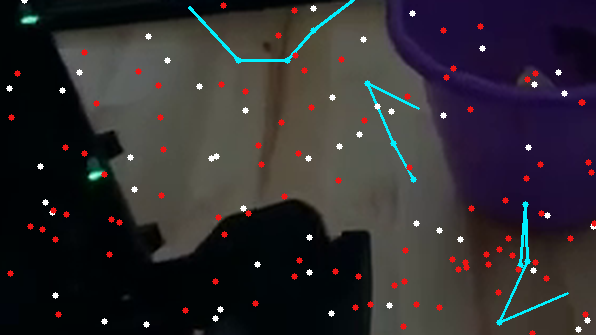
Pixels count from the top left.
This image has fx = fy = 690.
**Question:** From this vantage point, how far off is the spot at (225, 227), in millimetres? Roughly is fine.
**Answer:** About 261 millimeters.

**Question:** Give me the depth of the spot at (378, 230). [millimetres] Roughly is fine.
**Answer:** Estimated at 420 millimeters.

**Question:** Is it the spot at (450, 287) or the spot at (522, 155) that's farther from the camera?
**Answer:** The spot at (450, 287) sits farther back.

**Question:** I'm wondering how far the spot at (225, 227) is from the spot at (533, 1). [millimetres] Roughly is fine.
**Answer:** Roughly 254 millimeters.

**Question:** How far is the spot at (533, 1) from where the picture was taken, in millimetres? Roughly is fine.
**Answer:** The camera is 403 millimeters from the spot at (533, 1).

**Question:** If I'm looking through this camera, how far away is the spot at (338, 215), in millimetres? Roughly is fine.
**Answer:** The camera is 436 millimeters from the spot at (338, 215).

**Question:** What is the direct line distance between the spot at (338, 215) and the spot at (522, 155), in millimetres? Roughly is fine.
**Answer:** The distance is about 145 millimeters.

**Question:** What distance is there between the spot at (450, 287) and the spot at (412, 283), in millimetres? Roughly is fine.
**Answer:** 22 millimeters or so.

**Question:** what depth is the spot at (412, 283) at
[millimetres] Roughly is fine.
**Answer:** 386 millimeters.

